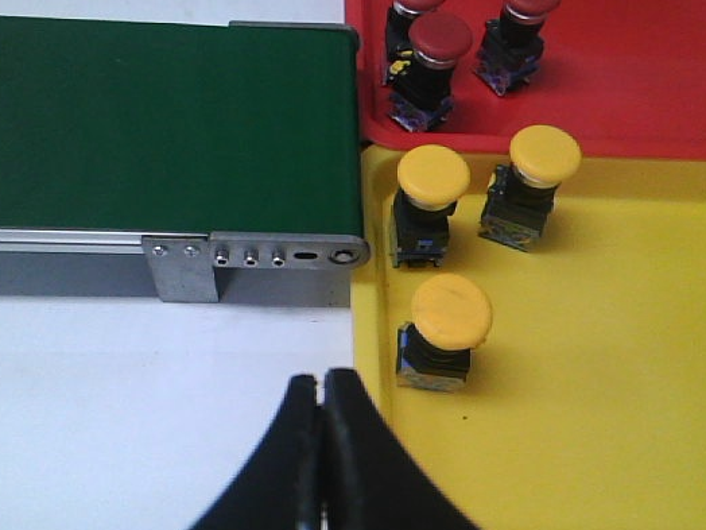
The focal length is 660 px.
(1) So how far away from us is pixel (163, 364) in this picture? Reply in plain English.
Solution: Depth: 36.1 cm.
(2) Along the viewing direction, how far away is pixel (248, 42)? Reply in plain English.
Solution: Depth: 38.9 cm.
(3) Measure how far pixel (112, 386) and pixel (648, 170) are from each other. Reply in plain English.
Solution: 34.4 cm or so.
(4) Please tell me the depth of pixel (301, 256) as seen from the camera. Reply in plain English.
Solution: The camera is 33.5 cm from pixel (301, 256).
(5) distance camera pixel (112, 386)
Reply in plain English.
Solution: Approximately 35.2 cm.
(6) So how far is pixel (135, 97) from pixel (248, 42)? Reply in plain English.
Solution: The distance is about 7.6 cm.
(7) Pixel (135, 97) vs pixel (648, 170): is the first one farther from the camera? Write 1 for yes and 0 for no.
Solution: 0
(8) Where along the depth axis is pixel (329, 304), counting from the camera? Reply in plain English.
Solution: 38.9 cm or so.
